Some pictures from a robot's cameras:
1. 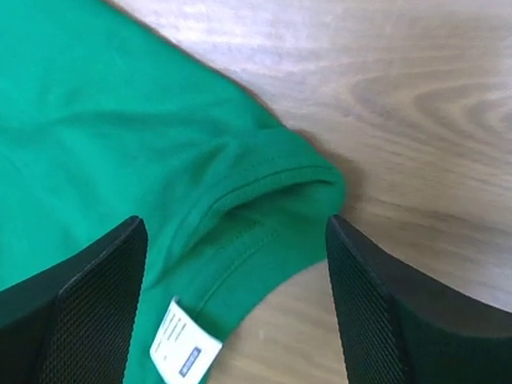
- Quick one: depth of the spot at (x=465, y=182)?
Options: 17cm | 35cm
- 17cm
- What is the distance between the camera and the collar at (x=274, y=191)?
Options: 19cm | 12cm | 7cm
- 19cm
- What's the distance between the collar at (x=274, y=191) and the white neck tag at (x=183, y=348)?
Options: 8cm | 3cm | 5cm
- 8cm
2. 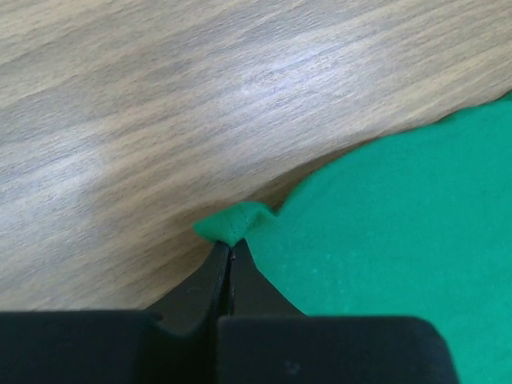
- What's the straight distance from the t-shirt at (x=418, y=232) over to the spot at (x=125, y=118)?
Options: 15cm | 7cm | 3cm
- 15cm
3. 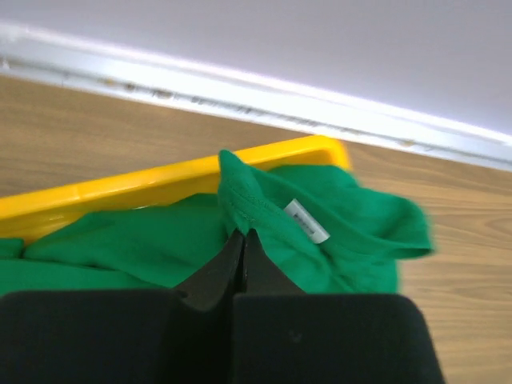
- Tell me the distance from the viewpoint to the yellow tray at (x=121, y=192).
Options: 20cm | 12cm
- 20cm
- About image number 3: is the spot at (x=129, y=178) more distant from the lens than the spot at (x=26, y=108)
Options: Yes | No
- No
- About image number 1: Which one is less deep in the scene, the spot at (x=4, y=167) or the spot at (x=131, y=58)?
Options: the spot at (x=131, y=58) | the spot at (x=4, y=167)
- the spot at (x=131, y=58)
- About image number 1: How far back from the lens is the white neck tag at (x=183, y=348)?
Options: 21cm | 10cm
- 21cm
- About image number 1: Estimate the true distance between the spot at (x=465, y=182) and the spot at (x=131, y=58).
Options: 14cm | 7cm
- 14cm
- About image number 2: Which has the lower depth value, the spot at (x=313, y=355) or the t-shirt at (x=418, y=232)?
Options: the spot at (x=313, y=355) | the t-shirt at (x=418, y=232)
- the spot at (x=313, y=355)
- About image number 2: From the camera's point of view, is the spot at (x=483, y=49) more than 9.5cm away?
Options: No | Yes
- Yes
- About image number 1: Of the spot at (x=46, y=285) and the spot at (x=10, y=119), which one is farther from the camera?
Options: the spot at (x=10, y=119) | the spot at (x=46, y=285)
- the spot at (x=10, y=119)
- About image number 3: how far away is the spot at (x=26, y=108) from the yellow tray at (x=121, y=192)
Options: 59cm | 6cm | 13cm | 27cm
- 13cm
